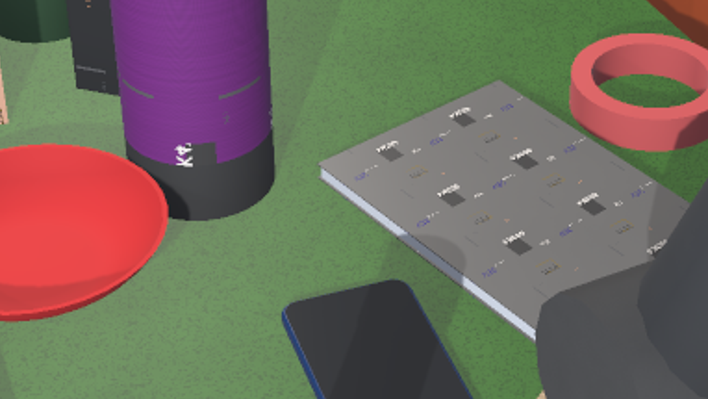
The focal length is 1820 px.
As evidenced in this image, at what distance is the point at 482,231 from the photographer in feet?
3.458

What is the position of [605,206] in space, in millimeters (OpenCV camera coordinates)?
(148, 5, 1070)

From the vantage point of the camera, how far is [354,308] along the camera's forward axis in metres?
1.005

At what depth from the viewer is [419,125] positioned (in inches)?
44.91

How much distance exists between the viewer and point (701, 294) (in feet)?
2.130

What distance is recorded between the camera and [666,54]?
119.0 centimetres

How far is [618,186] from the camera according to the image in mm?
1086

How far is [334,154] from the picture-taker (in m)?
1.136

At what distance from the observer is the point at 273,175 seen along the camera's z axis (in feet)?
3.642

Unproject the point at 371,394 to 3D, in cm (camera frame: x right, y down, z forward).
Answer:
(0.9, 10.0, 95.1)

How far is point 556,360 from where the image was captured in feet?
2.440
